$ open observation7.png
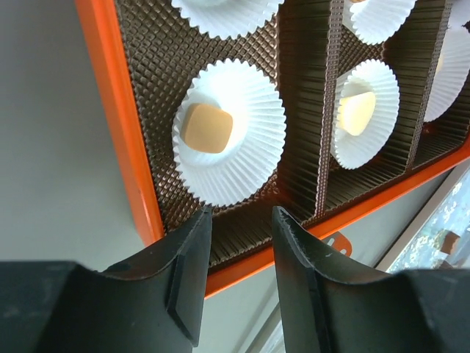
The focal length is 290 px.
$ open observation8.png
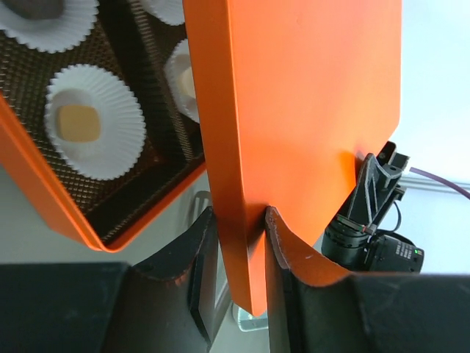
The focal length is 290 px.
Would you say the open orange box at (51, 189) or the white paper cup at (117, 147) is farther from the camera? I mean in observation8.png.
The white paper cup.

